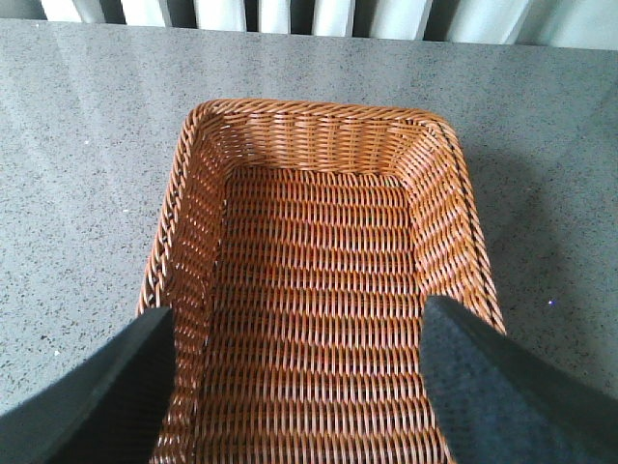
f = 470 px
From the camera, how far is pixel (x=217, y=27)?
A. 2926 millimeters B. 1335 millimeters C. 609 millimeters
C

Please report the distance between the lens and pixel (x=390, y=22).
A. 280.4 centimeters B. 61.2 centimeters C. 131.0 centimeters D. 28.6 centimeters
B

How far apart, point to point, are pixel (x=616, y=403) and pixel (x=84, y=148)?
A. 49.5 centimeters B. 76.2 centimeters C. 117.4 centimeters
A

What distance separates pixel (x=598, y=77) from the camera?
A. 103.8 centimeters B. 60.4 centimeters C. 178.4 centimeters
B

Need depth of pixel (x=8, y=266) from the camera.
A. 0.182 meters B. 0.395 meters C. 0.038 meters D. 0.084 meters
B

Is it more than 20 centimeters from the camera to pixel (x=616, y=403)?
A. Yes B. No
B

